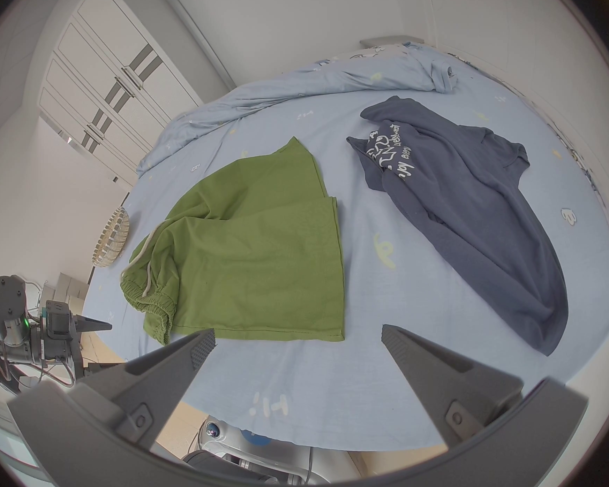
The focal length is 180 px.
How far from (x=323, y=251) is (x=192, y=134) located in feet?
3.038

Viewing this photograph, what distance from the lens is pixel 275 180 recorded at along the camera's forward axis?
13.28 inches

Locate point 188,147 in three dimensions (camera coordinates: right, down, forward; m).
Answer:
(-0.557, -0.470, 0.712)

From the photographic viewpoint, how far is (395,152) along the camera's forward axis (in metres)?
0.230

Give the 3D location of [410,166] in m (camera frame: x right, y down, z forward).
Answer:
(0.137, -0.099, 0.205)

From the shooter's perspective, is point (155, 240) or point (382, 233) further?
point (155, 240)

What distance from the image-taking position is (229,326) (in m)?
0.232

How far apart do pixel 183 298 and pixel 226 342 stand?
0.131m

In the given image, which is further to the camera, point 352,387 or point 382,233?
point 382,233

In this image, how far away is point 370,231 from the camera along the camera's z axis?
0.239 meters

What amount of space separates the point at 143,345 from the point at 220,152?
1.927ft

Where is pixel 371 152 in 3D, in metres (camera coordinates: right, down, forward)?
(0.119, -0.156, 0.285)

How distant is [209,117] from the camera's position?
65.6 centimetres

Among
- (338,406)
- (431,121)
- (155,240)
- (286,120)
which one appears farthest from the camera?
(286,120)

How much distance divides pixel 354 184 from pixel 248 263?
0.209m

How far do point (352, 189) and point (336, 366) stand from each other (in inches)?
9.75

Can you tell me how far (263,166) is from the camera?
34.8 centimetres

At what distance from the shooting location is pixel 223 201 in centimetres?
33.0

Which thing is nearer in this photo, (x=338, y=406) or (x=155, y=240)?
(x=338, y=406)

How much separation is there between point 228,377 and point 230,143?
62.9 cm

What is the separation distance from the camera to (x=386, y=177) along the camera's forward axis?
0.227 metres

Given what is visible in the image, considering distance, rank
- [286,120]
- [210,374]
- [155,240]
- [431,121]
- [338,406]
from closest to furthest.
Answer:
[338,406], [210,374], [431,121], [155,240], [286,120]

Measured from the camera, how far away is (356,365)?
0.172 meters
